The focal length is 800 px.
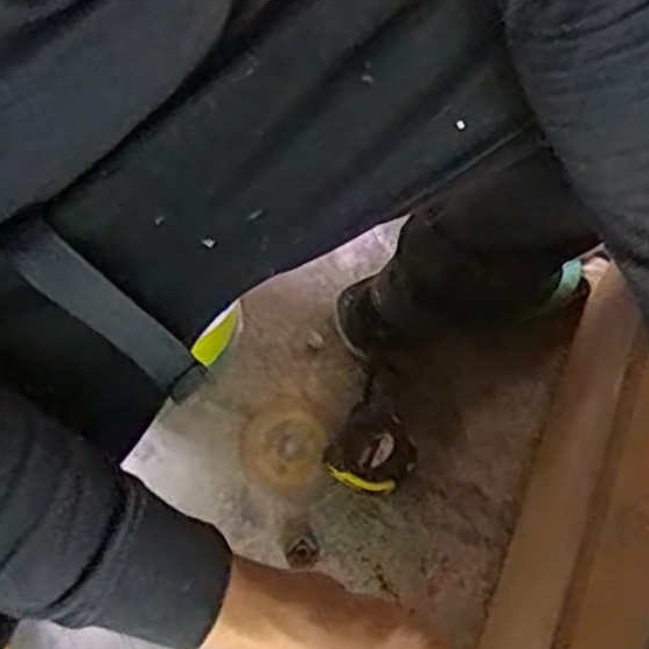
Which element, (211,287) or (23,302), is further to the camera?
(211,287)

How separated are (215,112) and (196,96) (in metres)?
0.012

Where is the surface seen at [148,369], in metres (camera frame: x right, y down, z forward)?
(-0.090, 0.023, 0.409)

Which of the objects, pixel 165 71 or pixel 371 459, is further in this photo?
pixel 371 459

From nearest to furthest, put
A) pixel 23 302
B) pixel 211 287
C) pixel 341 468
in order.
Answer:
1. pixel 23 302
2. pixel 211 287
3. pixel 341 468

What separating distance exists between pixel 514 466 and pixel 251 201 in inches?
16.48

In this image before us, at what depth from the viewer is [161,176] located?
0.389 metres

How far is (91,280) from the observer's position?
36.3 cm

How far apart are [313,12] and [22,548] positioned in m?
0.285

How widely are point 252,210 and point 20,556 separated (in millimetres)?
206

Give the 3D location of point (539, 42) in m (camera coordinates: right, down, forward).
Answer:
(0.097, -0.127, 0.362)

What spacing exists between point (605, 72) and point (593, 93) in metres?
0.011

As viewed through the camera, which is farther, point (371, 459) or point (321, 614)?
point (371, 459)

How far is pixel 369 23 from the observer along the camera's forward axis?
0.407m

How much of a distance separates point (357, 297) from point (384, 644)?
0.408 metres

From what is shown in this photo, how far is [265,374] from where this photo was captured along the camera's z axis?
0.759 metres

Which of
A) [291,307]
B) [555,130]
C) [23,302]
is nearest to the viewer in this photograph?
[23,302]

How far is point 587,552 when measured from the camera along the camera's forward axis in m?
0.473

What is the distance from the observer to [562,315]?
0.752 metres

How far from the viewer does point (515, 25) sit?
36.4 cm

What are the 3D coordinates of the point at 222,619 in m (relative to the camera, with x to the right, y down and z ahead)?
(-0.045, 0.129, 0.351)

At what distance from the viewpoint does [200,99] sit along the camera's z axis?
38.9 centimetres

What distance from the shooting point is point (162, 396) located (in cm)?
41.5
